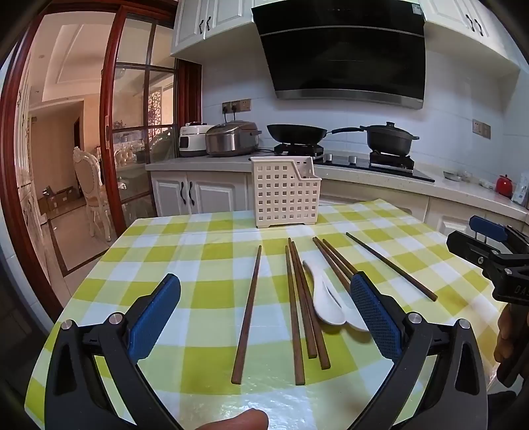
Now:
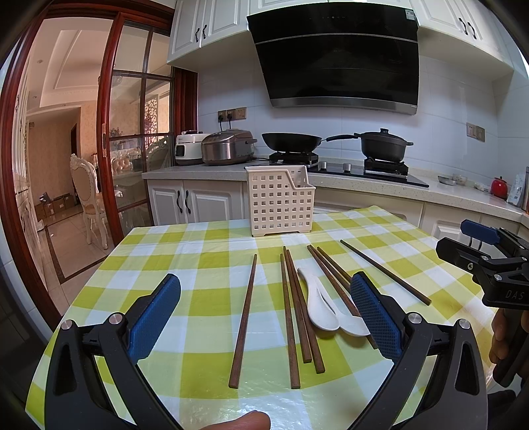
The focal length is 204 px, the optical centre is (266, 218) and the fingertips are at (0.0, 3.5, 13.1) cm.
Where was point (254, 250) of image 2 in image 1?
[258, 242]
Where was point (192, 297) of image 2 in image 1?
[195, 289]
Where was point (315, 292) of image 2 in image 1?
[320, 285]
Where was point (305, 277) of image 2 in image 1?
[310, 269]
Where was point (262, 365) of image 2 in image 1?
[266, 359]
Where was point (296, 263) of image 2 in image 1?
[301, 255]
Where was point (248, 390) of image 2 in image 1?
[250, 386]
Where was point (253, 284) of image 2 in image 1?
[257, 276]
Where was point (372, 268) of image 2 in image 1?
[378, 262]
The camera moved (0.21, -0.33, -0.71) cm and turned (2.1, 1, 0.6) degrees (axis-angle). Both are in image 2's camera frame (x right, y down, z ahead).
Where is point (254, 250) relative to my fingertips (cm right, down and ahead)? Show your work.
Same point in image 1: (258, 242)
Lens distortion: small
Corrected for the turn = (258, 242) rotated by (-2.1, -1, -0.6) degrees = (255, 250)
Parallax in x = 255 − 254 = 1 px, too small to triangulate
Depth by eye ≈ 39.2 cm
Right of the camera ≈ -2.3 cm
Down from the camera ≈ 6.3 cm
From the fingertips = (right, down, depth) − fingertips = (-2.3, 6.3, 39.2) − (0.0, 3.5, 13.1) = (-2.3, 2.8, 26.1) cm
Between the fingers? no
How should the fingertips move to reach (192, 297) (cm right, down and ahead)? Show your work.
Same point in image 1: (195, 289)
Lens distortion: too large to triangulate
Depth by eye ≈ 26.2 cm
Right of the camera ≈ -10.4 cm
Down from the camera ≈ 11.2 cm
From the fingertips = (right, down, depth) − fingertips = (-10.4, 11.2, 26.2) − (0.0, 3.5, 13.1) = (-10.4, 7.7, 13.1) cm
Between the fingers? no
